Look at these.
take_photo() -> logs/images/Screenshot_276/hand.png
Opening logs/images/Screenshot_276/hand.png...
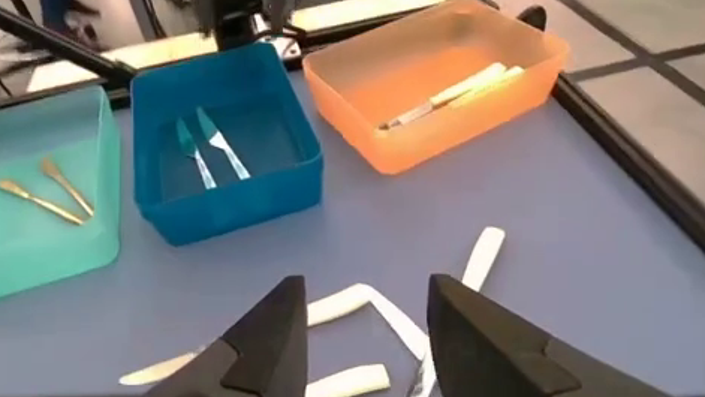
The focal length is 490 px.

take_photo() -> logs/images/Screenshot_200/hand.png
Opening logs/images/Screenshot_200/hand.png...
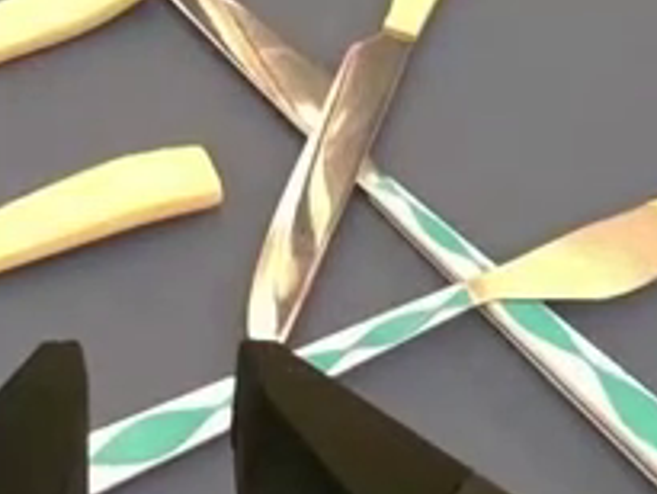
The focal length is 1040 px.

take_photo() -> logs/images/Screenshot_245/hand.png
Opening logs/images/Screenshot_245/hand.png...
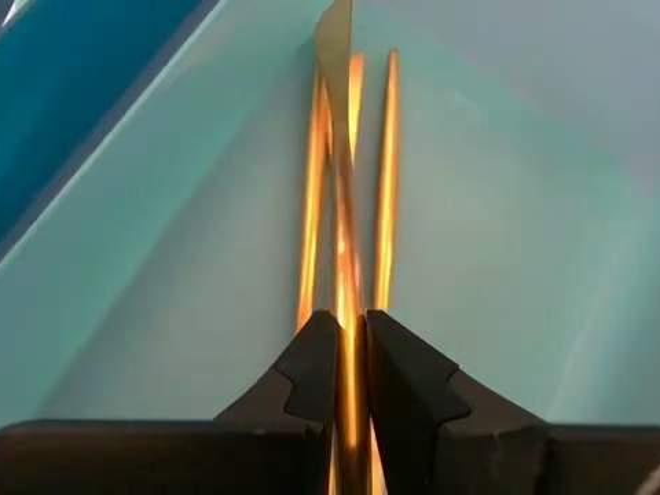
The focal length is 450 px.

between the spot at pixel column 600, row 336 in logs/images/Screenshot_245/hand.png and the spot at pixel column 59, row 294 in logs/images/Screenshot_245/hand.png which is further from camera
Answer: the spot at pixel column 600, row 336 in logs/images/Screenshot_245/hand.png
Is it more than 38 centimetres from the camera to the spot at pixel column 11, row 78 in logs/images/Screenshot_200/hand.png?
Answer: no
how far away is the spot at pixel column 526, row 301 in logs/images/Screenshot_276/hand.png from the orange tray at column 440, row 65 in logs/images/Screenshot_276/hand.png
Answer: 37.6 centimetres
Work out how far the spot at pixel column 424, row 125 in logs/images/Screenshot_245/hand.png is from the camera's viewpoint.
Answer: 20.5 centimetres
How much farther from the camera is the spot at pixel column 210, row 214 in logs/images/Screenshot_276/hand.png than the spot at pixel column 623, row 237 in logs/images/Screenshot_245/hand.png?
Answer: 24.7 centimetres
